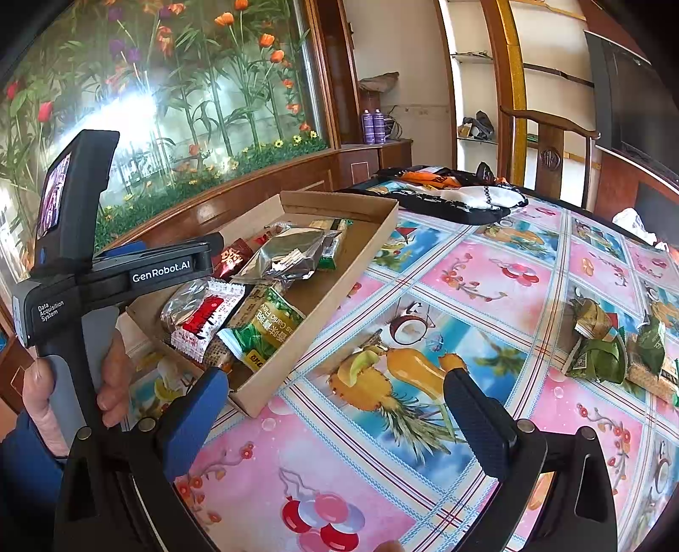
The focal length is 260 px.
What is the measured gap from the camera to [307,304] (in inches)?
9.38

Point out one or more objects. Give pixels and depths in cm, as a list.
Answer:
- green garlic-flavour packet (263, 327): 18.9 cm
- patterned tablecloth (467, 276): 24.9 cm

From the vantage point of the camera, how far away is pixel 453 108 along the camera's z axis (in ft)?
3.397

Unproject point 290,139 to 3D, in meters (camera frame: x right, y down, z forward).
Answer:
(-0.231, -0.787, 1.150)

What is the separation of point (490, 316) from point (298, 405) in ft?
0.573

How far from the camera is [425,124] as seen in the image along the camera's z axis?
4.542 ft

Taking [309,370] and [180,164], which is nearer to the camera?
[309,370]

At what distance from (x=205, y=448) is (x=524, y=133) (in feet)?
5.462

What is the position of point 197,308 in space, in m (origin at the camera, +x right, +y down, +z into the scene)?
(-0.115, 0.013, 0.197)

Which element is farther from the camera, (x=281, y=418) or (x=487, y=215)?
(x=487, y=215)

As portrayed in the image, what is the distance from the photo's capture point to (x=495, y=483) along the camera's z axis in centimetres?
9.8

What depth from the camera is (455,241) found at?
310mm

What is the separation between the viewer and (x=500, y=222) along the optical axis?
1.141 ft

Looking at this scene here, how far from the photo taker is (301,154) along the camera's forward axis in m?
1.198

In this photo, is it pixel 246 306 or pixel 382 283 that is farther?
pixel 382 283

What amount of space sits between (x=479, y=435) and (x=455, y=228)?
1.083ft

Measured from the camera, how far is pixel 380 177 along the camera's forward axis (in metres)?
0.563

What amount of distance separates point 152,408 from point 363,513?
18.7 cm
